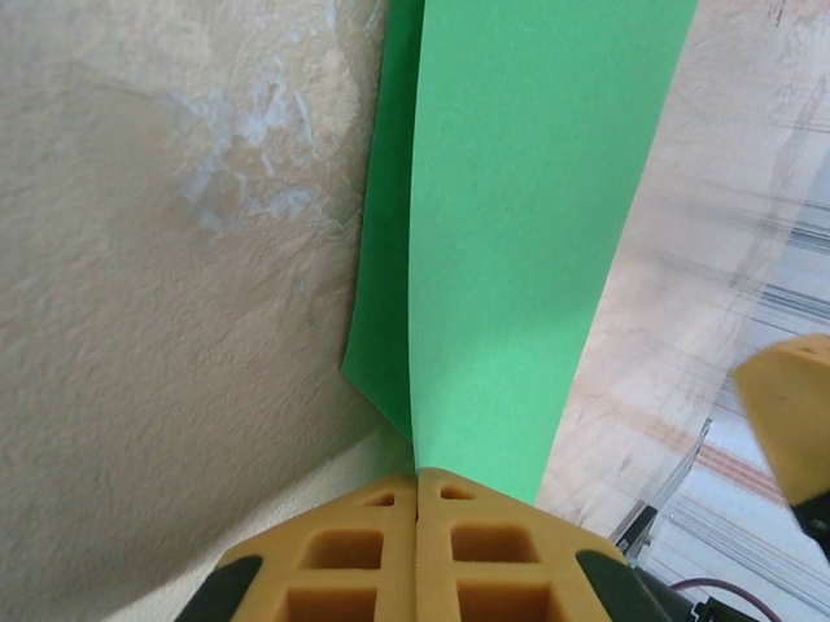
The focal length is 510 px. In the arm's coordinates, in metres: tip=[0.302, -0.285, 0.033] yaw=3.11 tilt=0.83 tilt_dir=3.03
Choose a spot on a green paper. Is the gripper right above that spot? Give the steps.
Green paper: at (542, 91)
Going straight down, the gripper lands at: (353, 447)
Error right in the picture ≈ 0.051 m
Error up in the picture ≈ 0.064 m
Picture right, in the arm's axes = (cos(yaw), sin(yaw)) = (cos(3.11), sin(3.11)) = (-1.000, 0.032)
Picture up, in the arm's axes = (-sin(yaw), cos(yaw)) = (-0.032, -1.000)
Move = error right × picture right + error up × picture up = 0.051 × (-1.000, 0.032) + 0.064 × (-0.032, -1.000) = (-0.053, -0.062) m
New position = tip + move = (0.302, -0.285) + (-0.053, -0.062) = (0.249, -0.347) m
Length of the move = √((-0.053)² + (-0.062)²) = 0.082 m
Lined up (within 0.02 m)? 0.082 ≥ 0.02, so no
